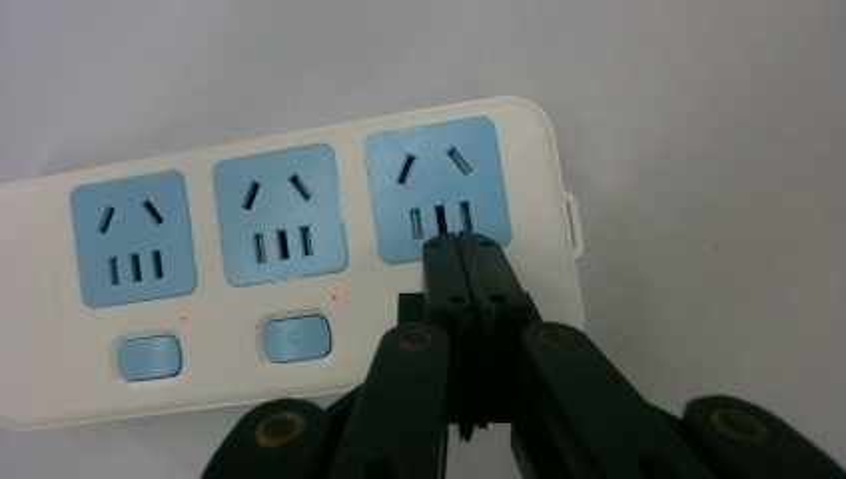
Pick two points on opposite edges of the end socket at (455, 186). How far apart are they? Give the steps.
True span ≈ 3.4 cm
Endpoints: (372, 200), (502, 179)
Span in the image = √((502 - 372)² + (200 - 179)²) = 132 px
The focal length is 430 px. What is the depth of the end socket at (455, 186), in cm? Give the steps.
Depth = focal length · true span / span in the image = 430 · 3.4 / 132 = 11.1 cm
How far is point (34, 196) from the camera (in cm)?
12.2
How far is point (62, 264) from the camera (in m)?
0.120
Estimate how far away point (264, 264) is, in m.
0.115
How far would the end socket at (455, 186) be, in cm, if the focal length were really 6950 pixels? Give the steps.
Depth = focal length · true span / span in the image = 6950 · 3.4 / 132 = 179.0 cm
